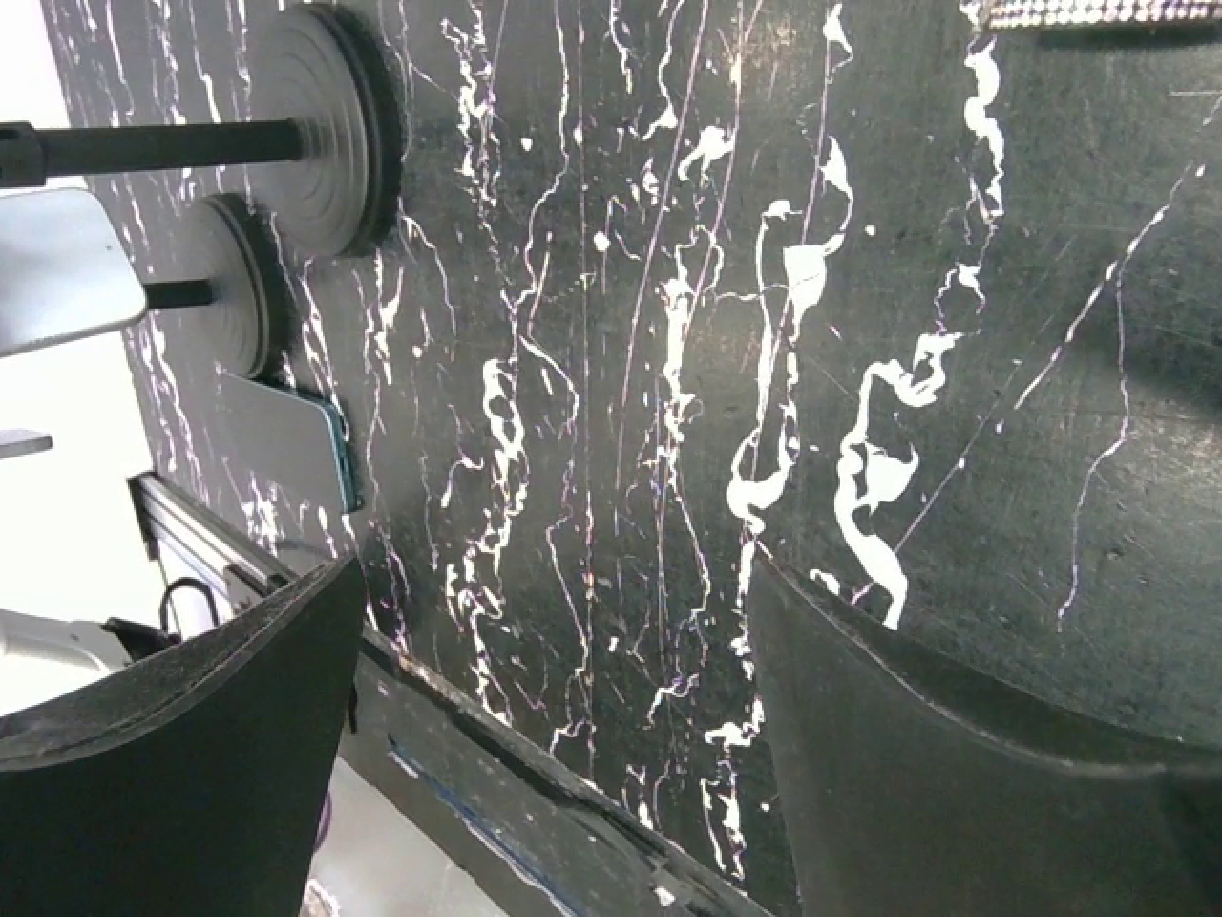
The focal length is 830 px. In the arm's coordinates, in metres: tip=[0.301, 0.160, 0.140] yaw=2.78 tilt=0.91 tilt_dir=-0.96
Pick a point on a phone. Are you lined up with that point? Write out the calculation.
Phone: pixel (48, 285)
Going straight down, the gripper lands at: (892, 417)
Offset right in the image ≈ -0.318 m
Offset up in the image ≈ 0.009 m
Image right, in the arm's axes = (cos(yaw), sin(yaw)) = (cos(2.78), sin(2.78)) = (-0.935, 0.354)
Image up, in the arm's axes = (-sin(yaw), cos(yaw)) = (-0.354, -0.935)
Move = offset right × image right + offset up × image up = -0.318 × (-0.935, 0.354) + 0.009 × (-0.354, -0.935) = (0.294, -0.121) m
New position = tip + move = (0.301, 0.160) + (0.294, -0.121) = (0.595, 0.039) m
Distance to move = √(0.294² + (-0.121)²) = 0.318 m
Lined up (within 0.02 m)? 0.318 ≥ 0.02, so no
